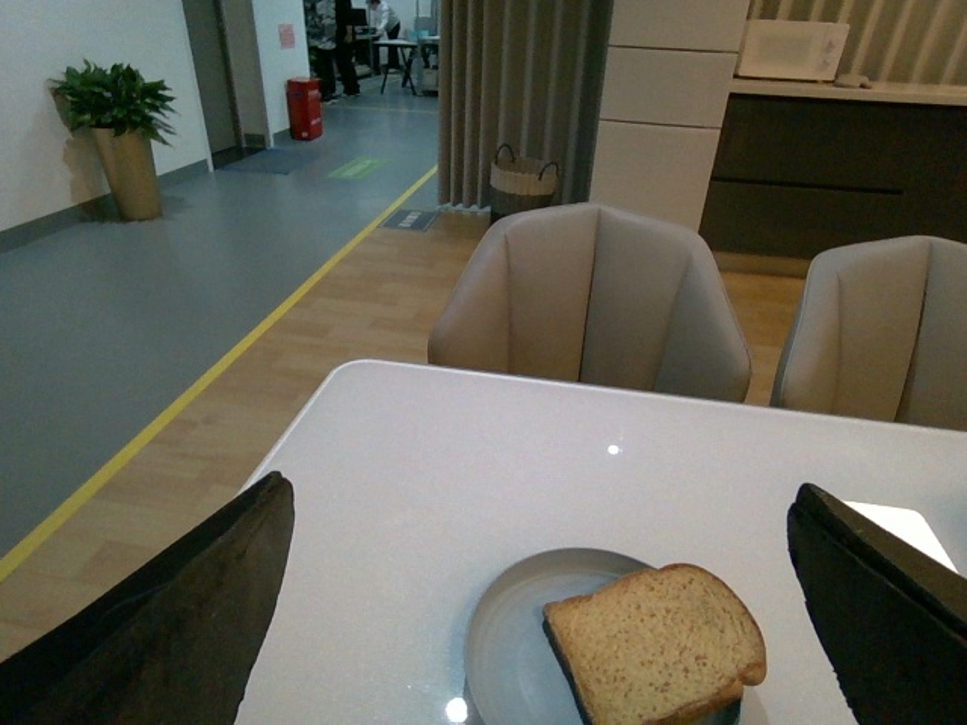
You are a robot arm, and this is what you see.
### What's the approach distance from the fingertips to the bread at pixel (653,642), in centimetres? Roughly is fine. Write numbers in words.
twenty centimetres

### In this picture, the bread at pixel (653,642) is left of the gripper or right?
right

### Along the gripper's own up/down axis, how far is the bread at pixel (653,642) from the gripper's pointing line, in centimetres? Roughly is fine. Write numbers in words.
down: thirty-two centimetres

